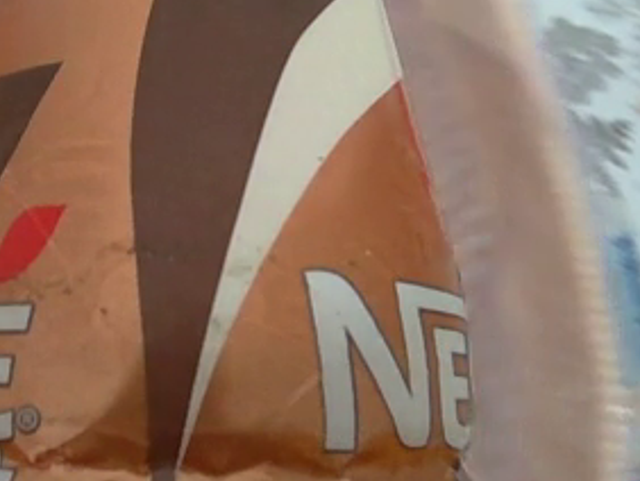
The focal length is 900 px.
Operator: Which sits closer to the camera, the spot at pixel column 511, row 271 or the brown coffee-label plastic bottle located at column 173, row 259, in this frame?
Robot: The brown coffee-label plastic bottle located at column 173, row 259, by the look of it.
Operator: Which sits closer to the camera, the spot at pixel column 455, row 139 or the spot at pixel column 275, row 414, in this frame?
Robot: The spot at pixel column 275, row 414, by the look of it.
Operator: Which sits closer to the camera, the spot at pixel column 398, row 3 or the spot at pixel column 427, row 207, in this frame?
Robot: The spot at pixel column 427, row 207, by the look of it.
